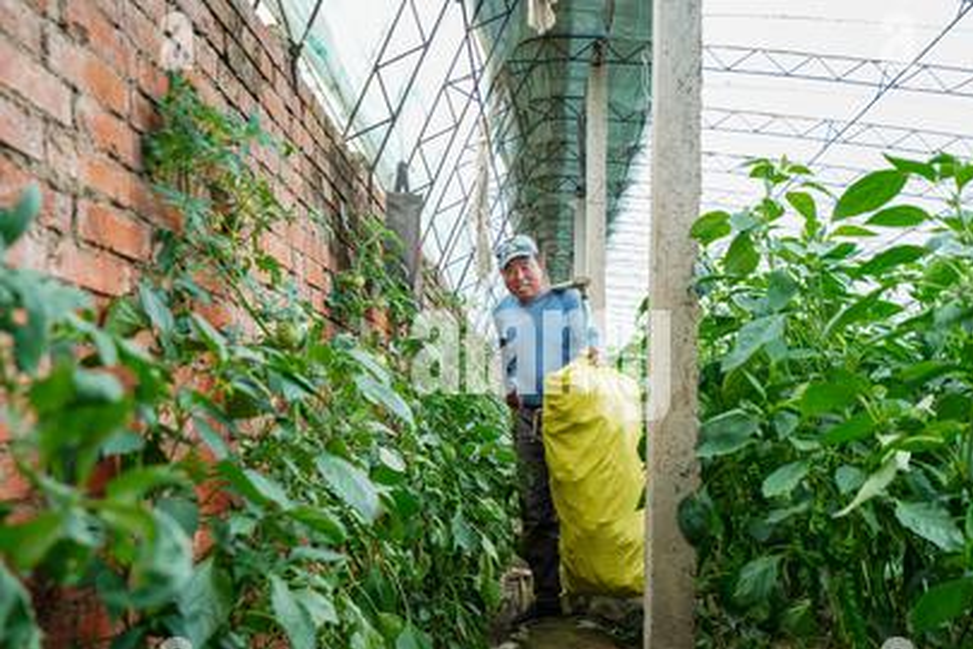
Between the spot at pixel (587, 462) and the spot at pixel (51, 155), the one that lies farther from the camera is the spot at pixel (587, 462).
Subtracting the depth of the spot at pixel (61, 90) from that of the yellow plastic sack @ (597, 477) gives 6.1ft.
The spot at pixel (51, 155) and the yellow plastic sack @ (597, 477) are 8.4ft apart.
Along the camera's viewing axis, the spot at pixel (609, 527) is 16.0ft out.
